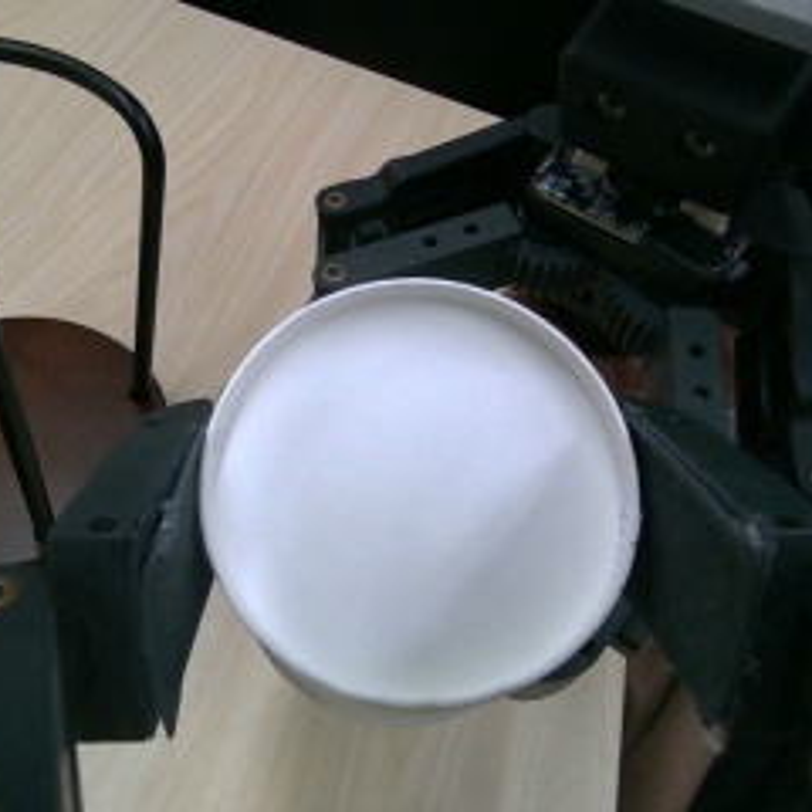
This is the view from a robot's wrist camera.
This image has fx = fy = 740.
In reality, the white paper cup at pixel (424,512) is 5.1 centimeters wide.
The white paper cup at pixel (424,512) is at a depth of 8.7 centimeters.
